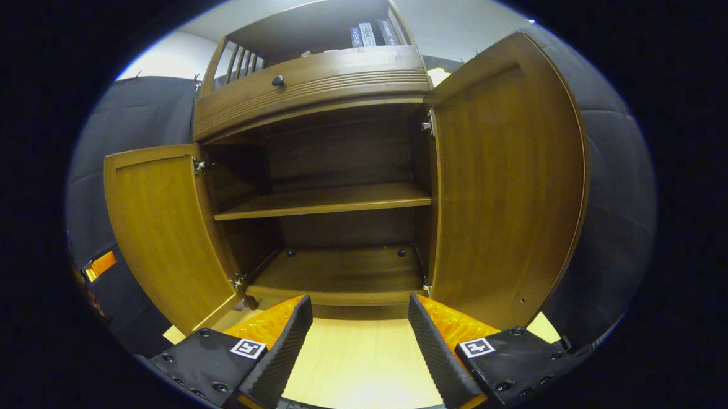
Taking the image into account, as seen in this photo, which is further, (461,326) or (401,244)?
(401,244)

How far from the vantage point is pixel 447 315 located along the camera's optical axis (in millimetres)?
97

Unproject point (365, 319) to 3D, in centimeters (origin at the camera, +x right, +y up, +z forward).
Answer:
(0.5, -38.2, 49.2)

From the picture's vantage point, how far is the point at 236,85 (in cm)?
30.7

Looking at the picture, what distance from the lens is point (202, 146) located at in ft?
1.217

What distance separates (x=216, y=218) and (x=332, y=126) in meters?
0.499

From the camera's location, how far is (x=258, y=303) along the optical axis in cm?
54.2

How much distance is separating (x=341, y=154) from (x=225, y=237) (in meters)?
0.486

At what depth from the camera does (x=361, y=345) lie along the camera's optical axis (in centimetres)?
37.9

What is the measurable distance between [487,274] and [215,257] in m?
0.600

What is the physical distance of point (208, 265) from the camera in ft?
1.257

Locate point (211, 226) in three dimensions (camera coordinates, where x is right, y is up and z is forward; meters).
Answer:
(-0.408, -0.061, 0.415)

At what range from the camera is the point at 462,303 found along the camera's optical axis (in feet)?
0.795

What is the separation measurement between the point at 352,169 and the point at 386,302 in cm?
49.3

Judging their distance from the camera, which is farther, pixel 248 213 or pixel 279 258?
pixel 279 258

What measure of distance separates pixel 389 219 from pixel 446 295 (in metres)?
0.432

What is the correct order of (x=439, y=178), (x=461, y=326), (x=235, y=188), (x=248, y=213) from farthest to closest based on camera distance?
(x=235, y=188) > (x=248, y=213) > (x=439, y=178) > (x=461, y=326)

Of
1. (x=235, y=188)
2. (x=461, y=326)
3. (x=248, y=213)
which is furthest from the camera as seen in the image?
(x=235, y=188)

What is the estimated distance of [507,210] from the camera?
151mm

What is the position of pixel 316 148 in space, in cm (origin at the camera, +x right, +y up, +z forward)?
(-16.5, 22.8, 66.6)

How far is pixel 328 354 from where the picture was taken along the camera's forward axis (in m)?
0.346

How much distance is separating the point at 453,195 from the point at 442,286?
0.678ft

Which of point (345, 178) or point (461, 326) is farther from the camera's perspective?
point (345, 178)
